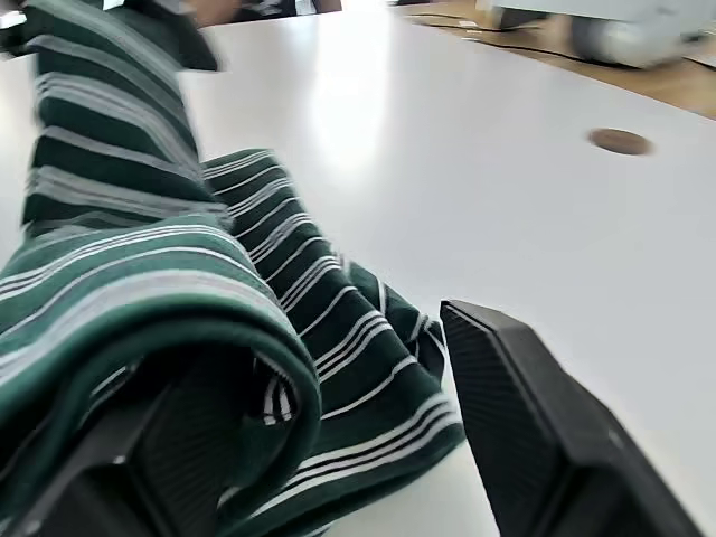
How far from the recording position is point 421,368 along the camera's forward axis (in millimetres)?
125

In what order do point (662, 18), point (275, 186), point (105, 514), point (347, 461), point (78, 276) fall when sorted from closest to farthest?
point (105, 514), point (78, 276), point (347, 461), point (275, 186), point (662, 18)

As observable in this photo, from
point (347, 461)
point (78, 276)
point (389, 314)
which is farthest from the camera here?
point (389, 314)

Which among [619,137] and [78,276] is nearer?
[78,276]

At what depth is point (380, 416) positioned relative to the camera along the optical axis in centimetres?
11.9

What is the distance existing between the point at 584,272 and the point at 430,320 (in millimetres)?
95

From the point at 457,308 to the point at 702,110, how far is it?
0.450 m

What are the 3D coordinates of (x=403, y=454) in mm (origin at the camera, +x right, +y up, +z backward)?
(15, -55, -112)

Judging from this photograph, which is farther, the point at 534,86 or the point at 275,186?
the point at 534,86

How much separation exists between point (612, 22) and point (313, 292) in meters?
0.509

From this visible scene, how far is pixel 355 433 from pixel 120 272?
85mm

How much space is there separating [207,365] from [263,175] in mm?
195

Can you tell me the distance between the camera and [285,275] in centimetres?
16.8

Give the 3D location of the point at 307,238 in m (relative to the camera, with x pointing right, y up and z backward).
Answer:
(-0.027, 0.027, -0.183)

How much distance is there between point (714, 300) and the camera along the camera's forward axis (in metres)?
0.163

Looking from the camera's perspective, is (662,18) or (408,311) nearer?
(408,311)

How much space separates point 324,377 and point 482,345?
73 mm

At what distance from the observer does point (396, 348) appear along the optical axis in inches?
5.01

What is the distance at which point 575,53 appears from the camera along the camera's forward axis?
443mm

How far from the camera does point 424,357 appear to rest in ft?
0.443

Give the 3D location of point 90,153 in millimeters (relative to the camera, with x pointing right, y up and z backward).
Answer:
(-95, 48, -120)

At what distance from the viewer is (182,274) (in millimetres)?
71

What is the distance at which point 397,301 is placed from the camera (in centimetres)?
15.5
